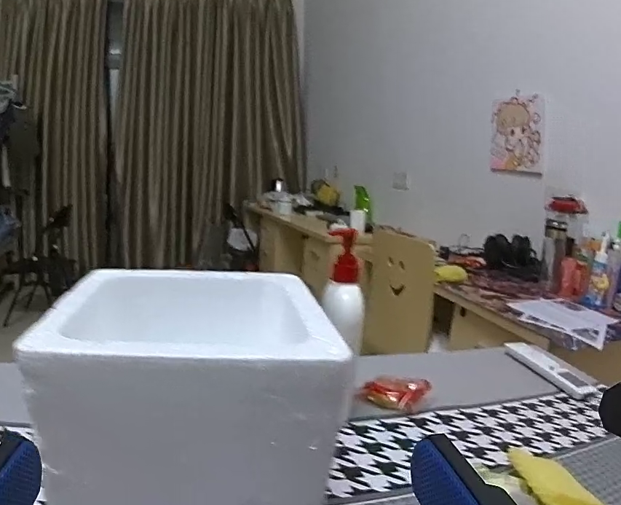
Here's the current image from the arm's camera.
what is distance between the white foam box at 186,427 and the spot at 317,84
[1] 5.59 m [2] 2.37 m [3] 3.64 m [4] 1.54 m
3
Estimate how far the spot at 39,49 lies from the spot at 49,117 in the physical scene.
[1] 0.63 m [2] 0.18 m [3] 0.10 m [4] 0.34 m
1
Estimate the distance between the camera and the spot at 581,142.
[1] 1.27 m [2] 2.10 m
1
How far away does the white foam box at 186,427 sit from the point where this was shot?
[1] 0.35 m [2] 0.11 m [3] 0.06 m [4] 0.20 m
4
What distance is the spot at 317,84 from the camera at?
[1] 12.26 m [2] 3.53 m [3] 22.84 m [4] 6.58 m
2
how far away is the spot at 240,184 from the spot at 581,142
[1] 2.92 m [2] 4.29 m
1
